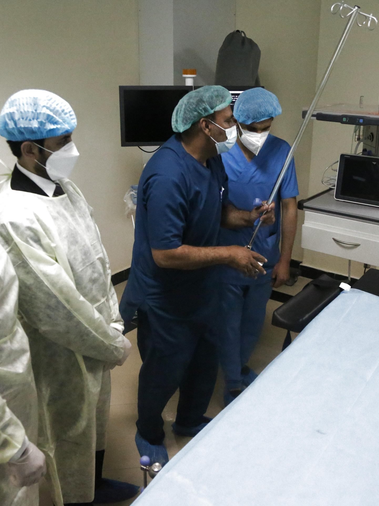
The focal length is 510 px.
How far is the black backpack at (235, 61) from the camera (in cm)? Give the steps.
Edge pixels: (237, 30), (237, 85)
Actual span ≈ 33.3 cm
Span in the image = 85 - 30 = 55 px
Distance = focal length · actual span / span in the image = 510 · 33.3 / 55 = 308.8 cm
